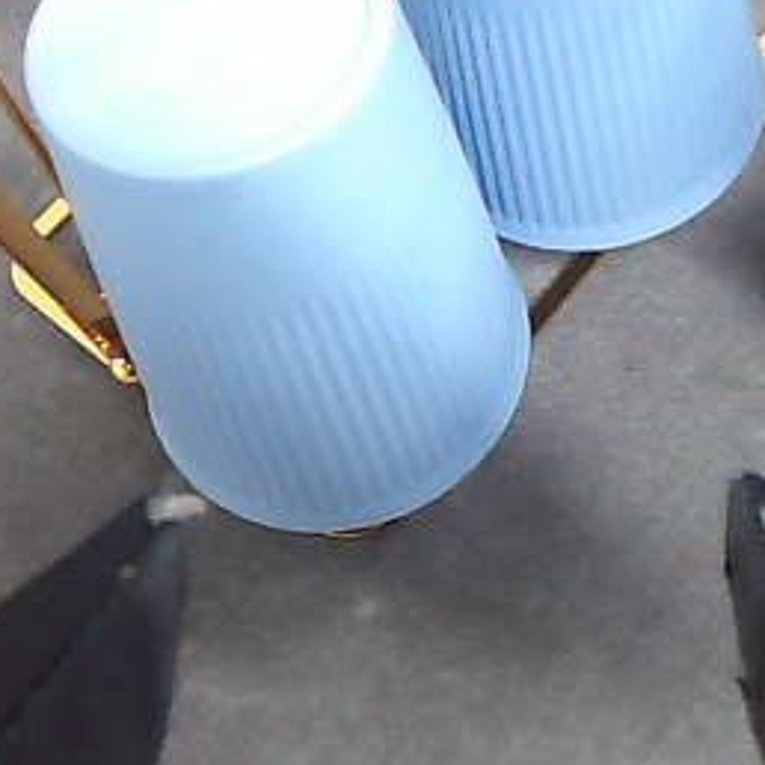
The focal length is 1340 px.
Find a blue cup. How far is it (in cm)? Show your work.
Location: (318, 300)
Endpoints: (106, 284), (455, 137)
Span in pixels = √((455 − 106)² + (284 − 137)²) = 379 px
Actual span ≈ 6.3 cm
Distance = focal length × actual span ÷ span in pixels = 1340 × 6.3 ÷ 379 = 22.3 cm
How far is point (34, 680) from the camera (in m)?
0.09
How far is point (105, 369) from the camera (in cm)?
34.5
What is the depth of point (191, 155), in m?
0.19
